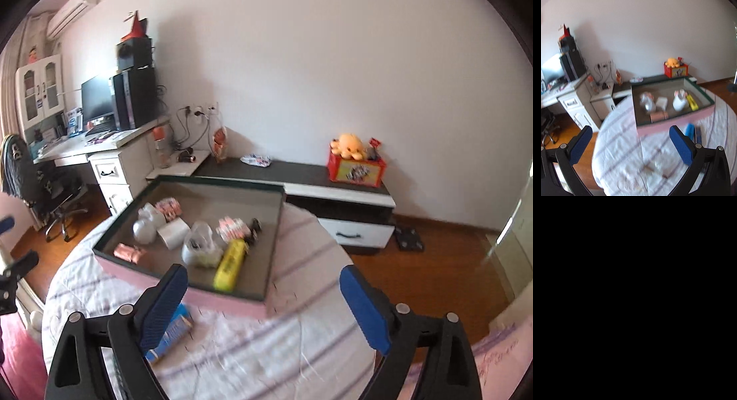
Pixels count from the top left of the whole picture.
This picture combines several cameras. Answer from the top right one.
Estimate the distance that separates the striped tablecloth @ (626, 154) and the surface at (670, 90). (Unit: meters) Use a full sentence.

The surface at (670, 90) lies at a distance from the striped tablecloth @ (626, 154) of about 0.349 m.

From the camera, how far is the surface at (625, 154), in meters? Use a full sentence.

The range from the camera to the surface at (625, 154) is 0.219 m.

How far is the surface at (698, 44) from the pink box @ (662, 126), in meters? Use a full sentence.

Taking depth into account, the surface at (698, 44) and the pink box @ (662, 126) are 1.731 m apart.

